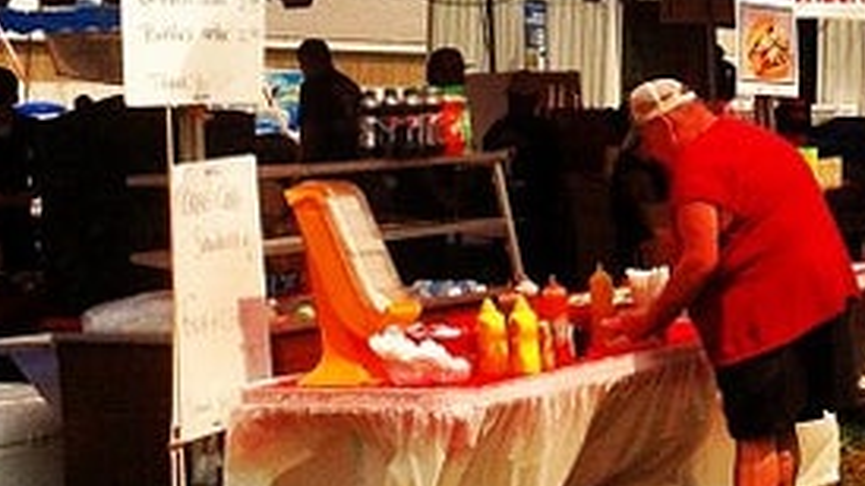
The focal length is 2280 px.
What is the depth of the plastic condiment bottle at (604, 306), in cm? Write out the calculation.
Edges: (600, 266), (602, 356)
Real size ≈ 31.3 cm
Size in the image = √((602 − 600)² + (356 − 266)²) = 90 px
Depth = focal length × real size ÷ size in the image = 2280 × 31.3 ÷ 90 = 792.9 cm
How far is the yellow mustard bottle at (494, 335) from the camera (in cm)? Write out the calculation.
Edges: (487, 296), (494, 382)
Real size ≈ 25.3 cm
Size in the image = √((494 − 487)² + (382 − 296)²) = 86 px
Depth = focal length × real size ÷ size in the image = 2280 × 25.3 ÷ 86 = 670.7 cm
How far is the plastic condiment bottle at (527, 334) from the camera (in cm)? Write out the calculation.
Edges: (522, 294), (527, 376)
Real size ≈ 24.9 cm
Size in the image = √((527 − 522)² + (376 − 294)²) = 82 px
Depth = focal length × real size ÷ size in the image = 2280 × 24.9 ÷ 82 = 692.3 cm
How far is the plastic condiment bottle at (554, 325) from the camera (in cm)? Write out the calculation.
Edges: (551, 280), (563, 367)
Real size ≈ 27.8 cm
Size in the image = √((563 − 551)² + (367 − 280)²) = 88 px
Depth = focal length × real size ÷ size in the image = 2280 × 27.8 ÷ 88 = 720.3 cm
